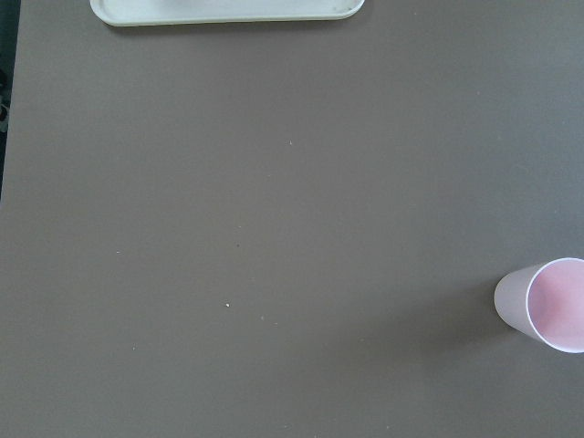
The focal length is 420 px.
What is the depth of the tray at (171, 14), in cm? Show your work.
Real size ~ 29.2 cm
Edges: (95, 13), (354, 13)
Apparent size = 354 - 95 = 259 px
Depth = focal length * real size / apparent size = 420 * 29.2 / 259 = 47.4 cm
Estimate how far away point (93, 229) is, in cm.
44.9
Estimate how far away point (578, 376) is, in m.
0.421
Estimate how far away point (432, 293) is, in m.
0.435
